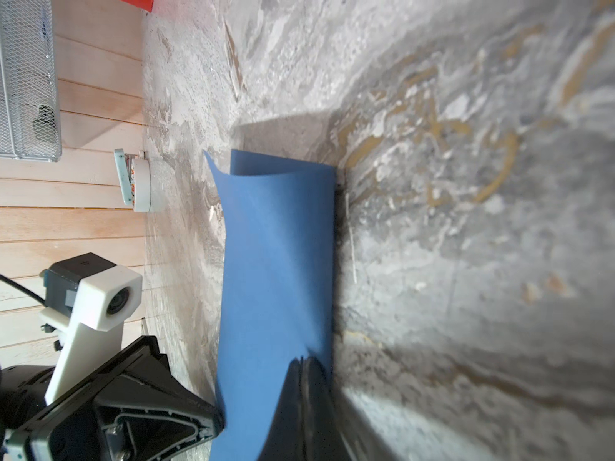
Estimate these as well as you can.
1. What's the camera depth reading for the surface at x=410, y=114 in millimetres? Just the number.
63
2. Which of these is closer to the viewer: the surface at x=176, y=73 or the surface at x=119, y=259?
surface at x=176, y=73
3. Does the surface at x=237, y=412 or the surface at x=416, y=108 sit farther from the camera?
surface at x=237, y=412
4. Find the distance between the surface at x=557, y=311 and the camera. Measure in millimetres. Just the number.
44
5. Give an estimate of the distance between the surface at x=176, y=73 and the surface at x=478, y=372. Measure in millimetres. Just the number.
329
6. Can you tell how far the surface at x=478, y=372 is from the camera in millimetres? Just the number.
54
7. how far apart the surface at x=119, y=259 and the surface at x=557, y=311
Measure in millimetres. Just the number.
759
